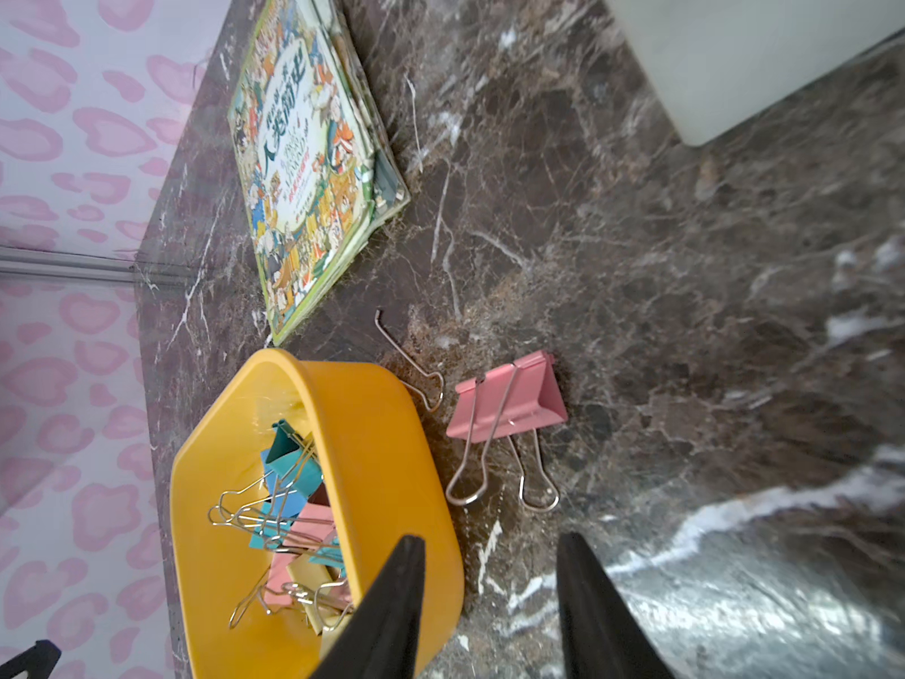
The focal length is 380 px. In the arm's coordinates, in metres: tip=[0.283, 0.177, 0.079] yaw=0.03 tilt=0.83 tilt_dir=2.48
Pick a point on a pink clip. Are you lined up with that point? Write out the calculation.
Pink clip: pixel (535, 404)
Where the gripper would land if it went straight down: (600, 485)
Error right in the picture ≈ -0.016 m
Error up in the picture ≈ 0.030 m
Picture right, in the arm's axes = (cos(yaw), sin(yaw)) = (cos(0.03), sin(0.03)) = (1.000, 0.030)
Picture up, in the arm's axes = (-sin(yaw), cos(yaw)) = (-0.030, 1.000)
Move = error right × picture right + error up × picture up = -0.016 × (1.000, 0.030) + 0.030 × (-0.030, 1.000) = (-0.017, 0.030) m
Target = tip + move = (0.283, 0.177) + (-0.017, 0.030) = (0.266, 0.207) m
Distance to move = √((-0.017)² + 0.030²) = 0.034 m
Lined up (within 0.02 m)? 0.034 ≥ 0.02, so no
